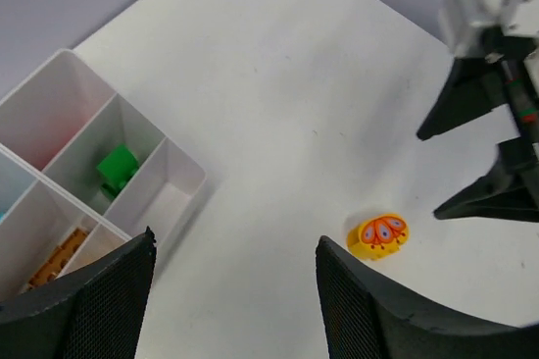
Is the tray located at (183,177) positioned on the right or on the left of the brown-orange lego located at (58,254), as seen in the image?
right

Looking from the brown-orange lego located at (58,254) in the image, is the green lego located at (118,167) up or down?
up

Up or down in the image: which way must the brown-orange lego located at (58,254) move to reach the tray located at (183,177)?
up

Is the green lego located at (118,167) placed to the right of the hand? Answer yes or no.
No

